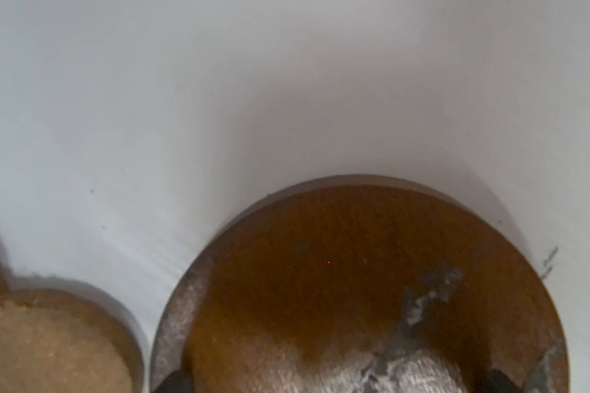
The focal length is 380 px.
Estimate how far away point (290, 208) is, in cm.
8.9
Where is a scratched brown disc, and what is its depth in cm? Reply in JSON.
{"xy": [344, 313], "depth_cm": 9.5}
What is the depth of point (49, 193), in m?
0.10
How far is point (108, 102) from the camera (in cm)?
9.4
